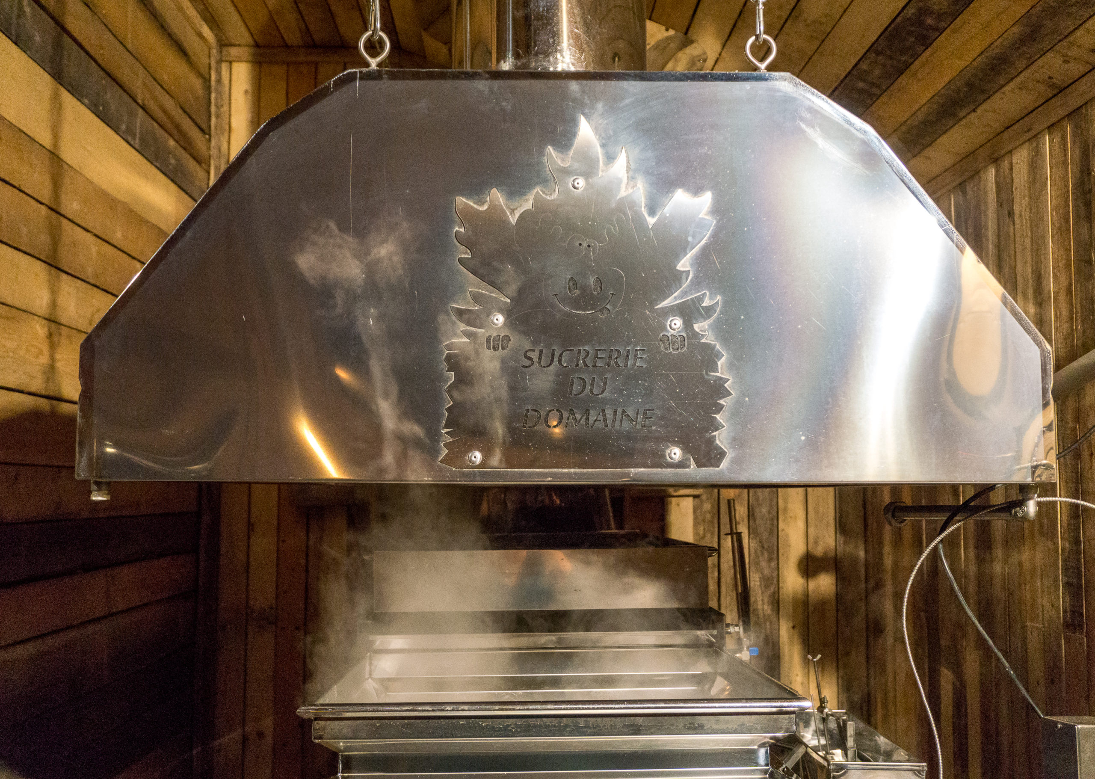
width of the maple leaf engraving at (583, 328), in metres? Reply in plain English. Answer: 0.38m or so.
How far does the stainless steel hood at (564, 300) sit from the maple leaf engraving at (583, 328), in metres? Reply in plain English. Answer: About 0.05m.
Compute the depth of the maple leaf engraving at (583, 328) in camera coordinates. (in metres) Reply in plain English. Answer: It's roughly 1.48m from the lens.
